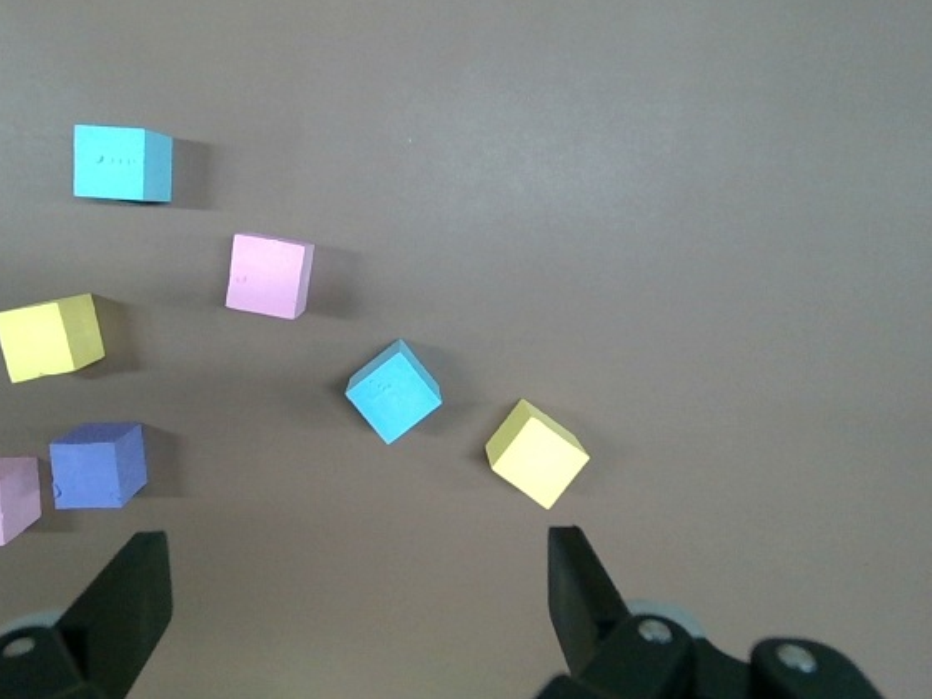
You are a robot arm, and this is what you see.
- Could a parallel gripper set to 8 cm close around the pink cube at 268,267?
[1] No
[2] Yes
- 2
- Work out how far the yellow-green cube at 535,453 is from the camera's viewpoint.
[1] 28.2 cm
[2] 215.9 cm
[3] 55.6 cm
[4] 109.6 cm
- 3
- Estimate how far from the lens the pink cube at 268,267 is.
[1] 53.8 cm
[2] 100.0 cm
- 1
